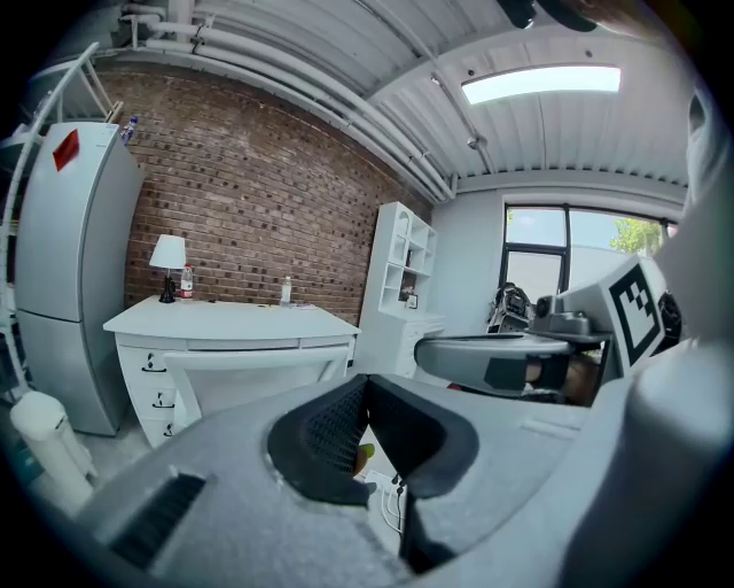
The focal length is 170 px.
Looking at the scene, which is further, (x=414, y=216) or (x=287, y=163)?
(x=414, y=216)

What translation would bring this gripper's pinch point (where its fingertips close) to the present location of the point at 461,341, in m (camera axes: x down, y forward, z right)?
(-0.017, 0.000, 0.058)

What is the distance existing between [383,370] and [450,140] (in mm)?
2797

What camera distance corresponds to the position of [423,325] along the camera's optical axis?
1761 millimetres

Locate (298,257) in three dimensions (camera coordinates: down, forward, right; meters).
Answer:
(-0.281, 1.446, -0.601)

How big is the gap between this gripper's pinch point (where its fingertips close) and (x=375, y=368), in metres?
1.75

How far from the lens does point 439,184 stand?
6.749 feet

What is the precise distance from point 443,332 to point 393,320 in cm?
133.7

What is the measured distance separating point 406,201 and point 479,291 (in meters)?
1.66

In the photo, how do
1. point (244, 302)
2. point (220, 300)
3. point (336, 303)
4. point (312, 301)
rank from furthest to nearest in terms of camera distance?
point (336, 303)
point (312, 301)
point (244, 302)
point (220, 300)

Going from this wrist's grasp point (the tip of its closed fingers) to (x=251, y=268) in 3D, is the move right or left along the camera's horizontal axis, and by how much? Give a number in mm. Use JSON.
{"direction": "left", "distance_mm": 907}

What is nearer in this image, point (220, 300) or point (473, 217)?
point (220, 300)

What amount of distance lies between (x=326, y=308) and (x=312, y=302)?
16.8 centimetres

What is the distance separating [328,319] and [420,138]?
2.38 meters

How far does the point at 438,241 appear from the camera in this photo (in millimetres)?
2700

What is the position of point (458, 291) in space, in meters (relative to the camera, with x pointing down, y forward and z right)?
(0.018, 2.442, 1.368)

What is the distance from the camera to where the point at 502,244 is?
6.877 ft

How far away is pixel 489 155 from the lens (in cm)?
166.9

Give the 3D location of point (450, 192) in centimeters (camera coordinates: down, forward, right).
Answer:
(-142.3, 219.4, 120.4)

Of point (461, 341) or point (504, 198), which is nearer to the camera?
point (461, 341)

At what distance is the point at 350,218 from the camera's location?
1.73m

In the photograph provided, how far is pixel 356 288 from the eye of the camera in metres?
1.92

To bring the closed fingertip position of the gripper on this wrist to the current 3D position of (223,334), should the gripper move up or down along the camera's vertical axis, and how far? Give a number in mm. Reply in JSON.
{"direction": "down", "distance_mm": 128}

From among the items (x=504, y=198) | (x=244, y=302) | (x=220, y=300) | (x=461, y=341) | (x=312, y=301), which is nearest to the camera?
(x=461, y=341)

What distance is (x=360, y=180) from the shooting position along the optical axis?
68.22 inches

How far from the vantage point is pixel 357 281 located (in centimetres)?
192.3

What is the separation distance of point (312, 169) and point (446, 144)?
1.73 m
